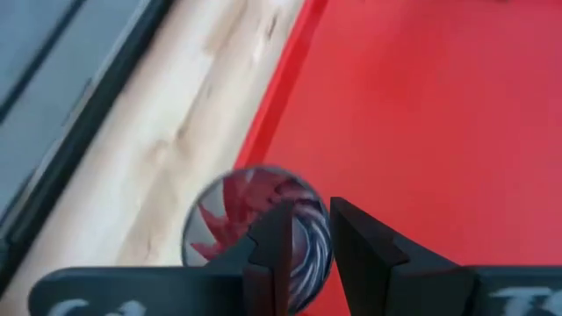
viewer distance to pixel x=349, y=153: 0.30m.
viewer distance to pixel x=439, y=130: 0.29m.
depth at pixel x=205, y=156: 0.31m.
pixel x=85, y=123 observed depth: 0.32m.
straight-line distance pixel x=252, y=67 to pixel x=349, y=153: 0.16m.
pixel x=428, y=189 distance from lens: 0.28m.
